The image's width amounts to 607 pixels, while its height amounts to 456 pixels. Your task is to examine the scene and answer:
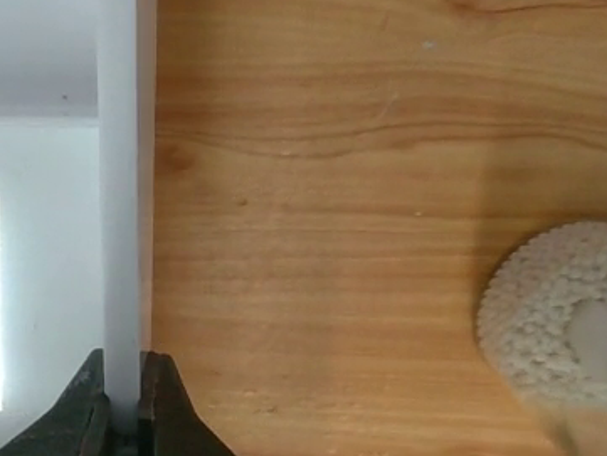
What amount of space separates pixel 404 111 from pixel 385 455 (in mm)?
127

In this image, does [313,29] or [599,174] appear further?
[599,174]

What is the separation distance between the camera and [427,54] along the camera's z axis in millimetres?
233

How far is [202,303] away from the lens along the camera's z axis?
9.68 inches

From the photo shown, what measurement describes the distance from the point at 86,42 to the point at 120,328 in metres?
0.05

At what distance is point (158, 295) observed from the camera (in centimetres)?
24.3

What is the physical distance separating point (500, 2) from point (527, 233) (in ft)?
0.24

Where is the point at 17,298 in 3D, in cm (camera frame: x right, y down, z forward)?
(-5.9, 1.4, 14.1)

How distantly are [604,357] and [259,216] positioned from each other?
10.5 centimetres

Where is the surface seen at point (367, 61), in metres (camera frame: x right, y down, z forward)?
(0.018, -0.050, 0.230)

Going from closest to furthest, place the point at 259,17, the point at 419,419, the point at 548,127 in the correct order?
the point at 259,17, the point at 548,127, the point at 419,419

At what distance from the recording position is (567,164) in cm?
25.2

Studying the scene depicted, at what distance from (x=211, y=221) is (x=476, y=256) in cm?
9.0

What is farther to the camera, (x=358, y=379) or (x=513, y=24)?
(x=358, y=379)

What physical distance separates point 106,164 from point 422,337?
0.16 m

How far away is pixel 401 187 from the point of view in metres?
0.24

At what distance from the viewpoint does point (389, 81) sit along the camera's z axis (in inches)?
9.20

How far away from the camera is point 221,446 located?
92 millimetres

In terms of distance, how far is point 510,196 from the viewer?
25.2cm

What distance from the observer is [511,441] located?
283 mm

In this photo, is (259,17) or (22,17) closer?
(22,17)

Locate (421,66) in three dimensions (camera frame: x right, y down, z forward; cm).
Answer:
(3.4, -4.9, 23.4)

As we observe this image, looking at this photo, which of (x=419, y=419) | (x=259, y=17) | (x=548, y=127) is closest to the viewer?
(x=259, y=17)
